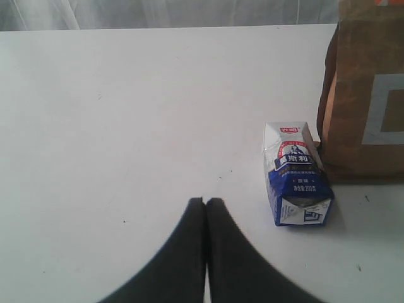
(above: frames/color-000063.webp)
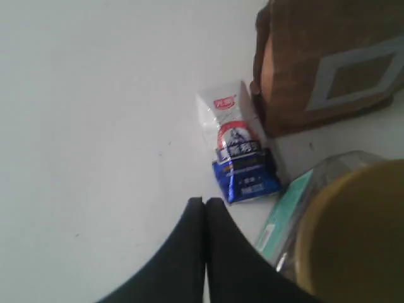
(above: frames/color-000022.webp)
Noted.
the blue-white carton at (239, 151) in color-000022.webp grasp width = 4.9 centimeters.
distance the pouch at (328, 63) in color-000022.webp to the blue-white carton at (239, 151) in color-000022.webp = 9.2 centimeters.
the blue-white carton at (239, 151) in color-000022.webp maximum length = 10.1 centimeters.
